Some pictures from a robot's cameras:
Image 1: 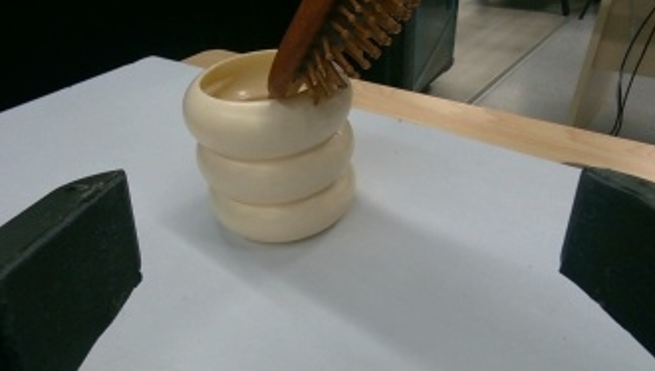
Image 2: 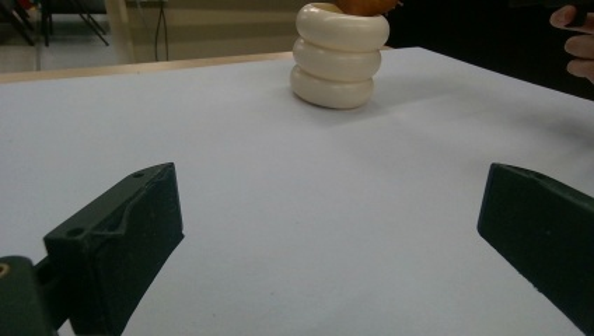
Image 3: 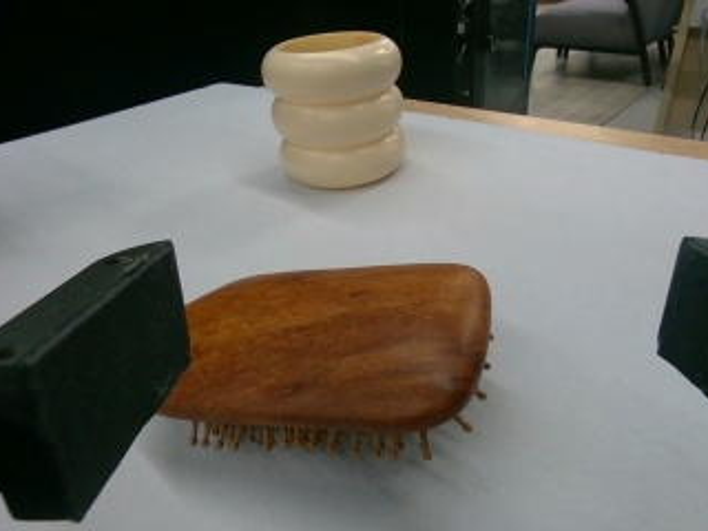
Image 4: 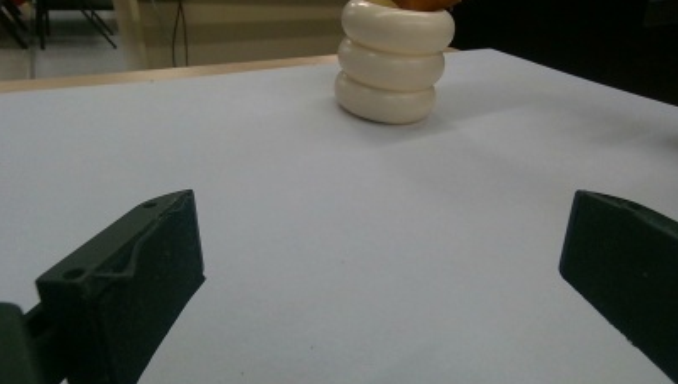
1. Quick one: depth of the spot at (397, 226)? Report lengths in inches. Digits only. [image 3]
12.5
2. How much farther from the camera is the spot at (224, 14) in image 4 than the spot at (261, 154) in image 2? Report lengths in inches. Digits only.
46.7
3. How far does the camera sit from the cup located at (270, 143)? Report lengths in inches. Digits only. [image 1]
9.2
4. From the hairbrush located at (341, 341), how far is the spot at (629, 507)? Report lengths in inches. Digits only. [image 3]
4.2
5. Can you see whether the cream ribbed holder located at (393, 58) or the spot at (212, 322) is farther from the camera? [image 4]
cream ribbed holder located at (393, 58)
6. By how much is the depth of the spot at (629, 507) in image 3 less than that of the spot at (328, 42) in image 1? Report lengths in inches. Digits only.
2.1
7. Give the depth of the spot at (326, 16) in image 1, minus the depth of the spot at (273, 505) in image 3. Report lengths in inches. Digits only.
1.0
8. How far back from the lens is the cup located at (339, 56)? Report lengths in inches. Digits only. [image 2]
12.5
